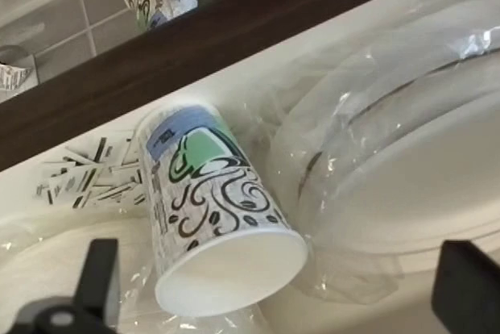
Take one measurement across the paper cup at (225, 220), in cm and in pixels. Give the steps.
Actual span ~ 12.3 cm
Edges: (211, 108), (236, 308)
Span in pixels = sqrt((236 - 211)**2 + (308 - 108)**2) = 202 px
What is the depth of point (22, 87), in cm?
87.8
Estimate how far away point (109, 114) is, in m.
0.374
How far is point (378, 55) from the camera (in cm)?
32.9
